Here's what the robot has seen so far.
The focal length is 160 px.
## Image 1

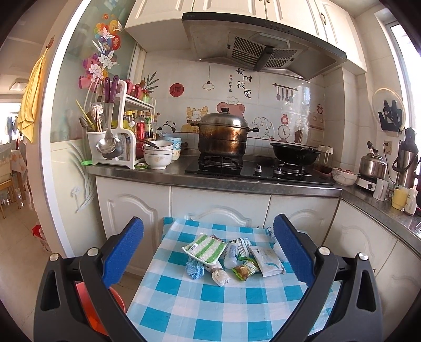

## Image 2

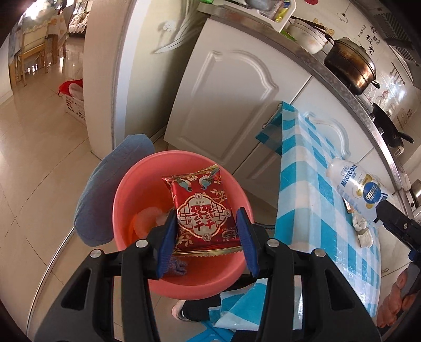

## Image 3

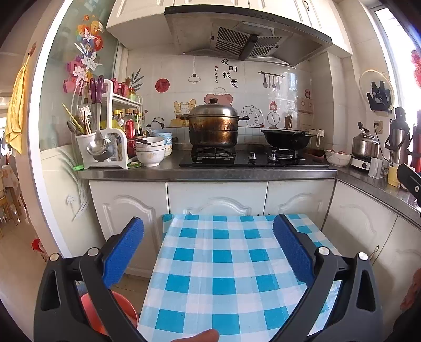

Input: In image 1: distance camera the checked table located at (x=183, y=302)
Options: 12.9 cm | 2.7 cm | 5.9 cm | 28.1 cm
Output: 28.1 cm
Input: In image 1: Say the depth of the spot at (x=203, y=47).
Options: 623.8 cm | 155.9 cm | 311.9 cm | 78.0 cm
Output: 78.0 cm
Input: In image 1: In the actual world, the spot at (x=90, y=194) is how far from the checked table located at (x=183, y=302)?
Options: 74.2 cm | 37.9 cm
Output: 74.2 cm
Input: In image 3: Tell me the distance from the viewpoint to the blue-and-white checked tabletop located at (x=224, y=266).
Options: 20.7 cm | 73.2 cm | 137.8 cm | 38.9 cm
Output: 38.9 cm
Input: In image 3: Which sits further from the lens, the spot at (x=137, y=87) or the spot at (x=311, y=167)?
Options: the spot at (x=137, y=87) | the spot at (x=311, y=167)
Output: the spot at (x=137, y=87)
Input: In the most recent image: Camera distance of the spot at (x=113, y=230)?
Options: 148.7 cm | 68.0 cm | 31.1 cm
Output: 68.0 cm
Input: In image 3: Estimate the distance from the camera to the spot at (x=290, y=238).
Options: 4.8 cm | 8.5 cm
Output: 8.5 cm
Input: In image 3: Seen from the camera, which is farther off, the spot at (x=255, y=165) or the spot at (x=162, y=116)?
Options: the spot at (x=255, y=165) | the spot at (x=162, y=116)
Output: the spot at (x=162, y=116)
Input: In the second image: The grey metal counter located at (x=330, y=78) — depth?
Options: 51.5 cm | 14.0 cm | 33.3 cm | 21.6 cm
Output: 33.3 cm
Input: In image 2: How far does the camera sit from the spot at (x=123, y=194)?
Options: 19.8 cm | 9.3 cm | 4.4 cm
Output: 19.8 cm
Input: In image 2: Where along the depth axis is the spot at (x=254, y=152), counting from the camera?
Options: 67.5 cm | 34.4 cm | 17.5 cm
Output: 67.5 cm
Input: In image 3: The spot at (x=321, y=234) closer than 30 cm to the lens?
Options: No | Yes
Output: No
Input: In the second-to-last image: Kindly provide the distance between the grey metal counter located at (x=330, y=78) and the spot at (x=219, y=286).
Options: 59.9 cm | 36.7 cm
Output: 59.9 cm
